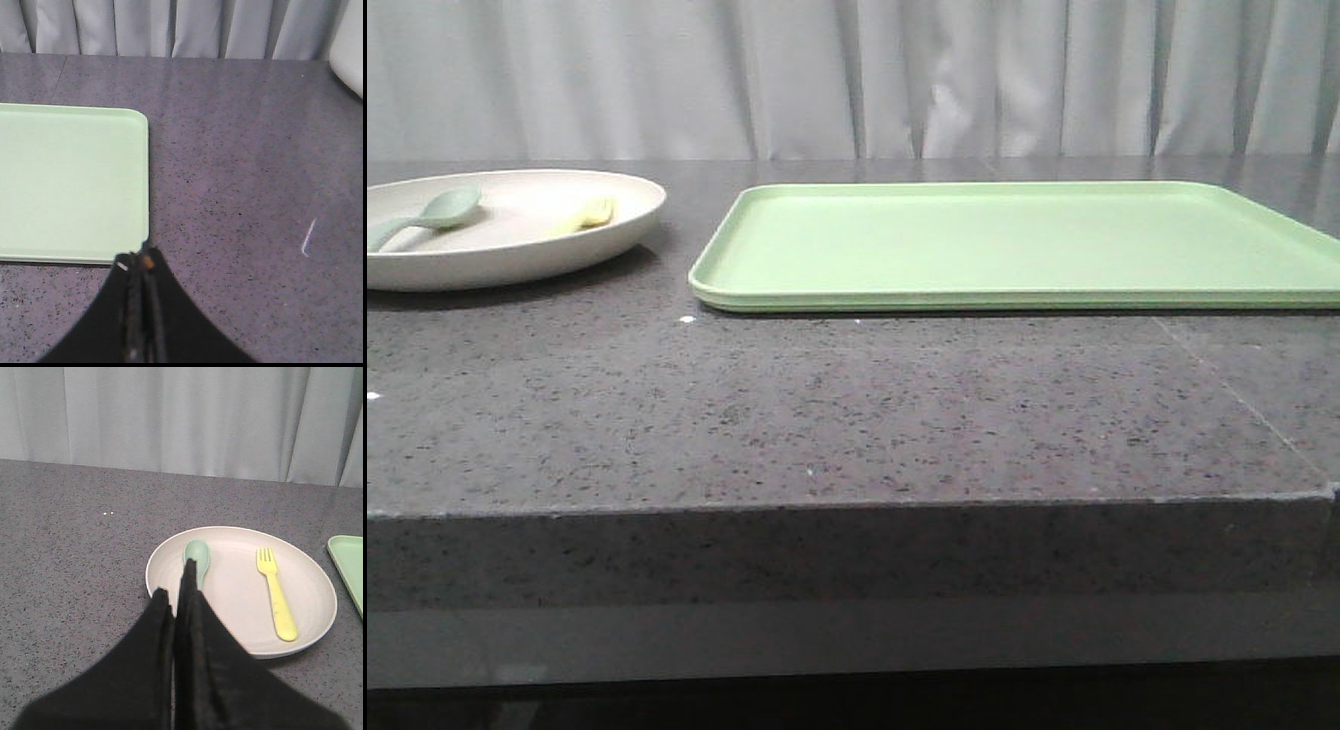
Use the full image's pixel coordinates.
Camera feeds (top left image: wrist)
**Question:** What side-to-side motion aligns the claw with the light-green tray at (10,177)? Use millimetres. Reply in plain English.
**Answer:** 139 mm to the left to line up with the light-green tray at (10,177).

**Question:** How much does the wrist need to advance for the fingertips to be even with the light-green tray at (10,177)? Use millimetres. Tell me briefly.
**Answer:** Estimated 294 mm.

